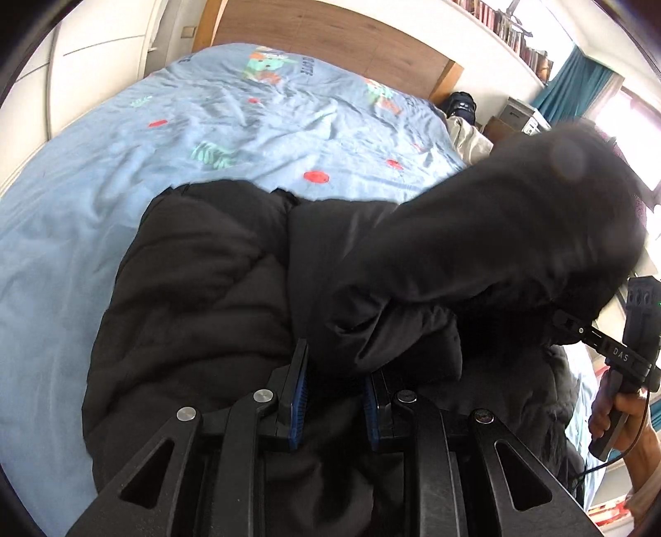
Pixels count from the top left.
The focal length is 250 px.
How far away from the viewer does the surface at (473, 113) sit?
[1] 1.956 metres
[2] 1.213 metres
[2] 1.213 metres
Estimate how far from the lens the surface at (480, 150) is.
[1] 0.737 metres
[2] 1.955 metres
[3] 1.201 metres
[3] 1.201 metres
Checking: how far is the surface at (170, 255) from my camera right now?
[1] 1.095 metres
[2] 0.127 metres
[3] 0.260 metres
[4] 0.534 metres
[2] 0.127 metres
